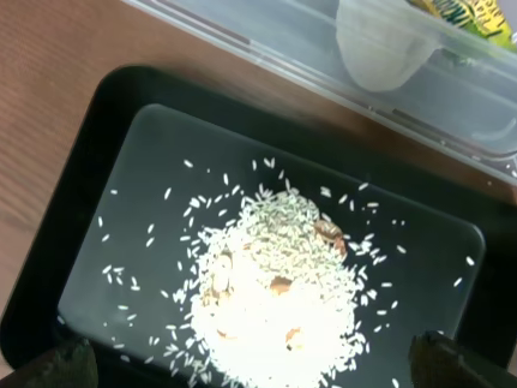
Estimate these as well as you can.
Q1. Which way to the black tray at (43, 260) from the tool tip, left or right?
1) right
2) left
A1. 2

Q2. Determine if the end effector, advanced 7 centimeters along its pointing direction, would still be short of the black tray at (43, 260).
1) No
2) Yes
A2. 2

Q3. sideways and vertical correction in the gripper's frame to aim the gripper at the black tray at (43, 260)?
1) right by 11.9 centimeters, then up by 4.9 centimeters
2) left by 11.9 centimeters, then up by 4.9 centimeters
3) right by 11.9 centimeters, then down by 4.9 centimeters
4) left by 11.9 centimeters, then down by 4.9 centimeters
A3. 4

